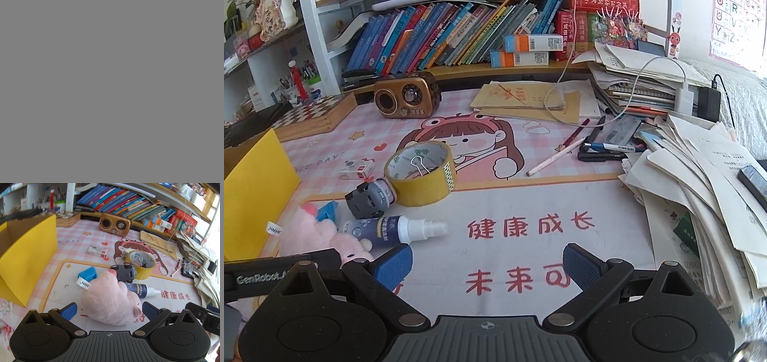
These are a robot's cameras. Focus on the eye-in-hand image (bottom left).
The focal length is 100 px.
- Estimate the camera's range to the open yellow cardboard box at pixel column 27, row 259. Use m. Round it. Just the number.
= 0.15
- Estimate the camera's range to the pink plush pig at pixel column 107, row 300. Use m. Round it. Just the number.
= 0.14
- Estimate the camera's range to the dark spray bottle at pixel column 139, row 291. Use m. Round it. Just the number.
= 0.21
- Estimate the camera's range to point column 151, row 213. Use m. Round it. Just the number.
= 0.51
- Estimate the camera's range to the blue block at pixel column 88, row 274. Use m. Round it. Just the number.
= 0.22
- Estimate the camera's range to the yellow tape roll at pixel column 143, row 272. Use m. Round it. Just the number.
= 0.26
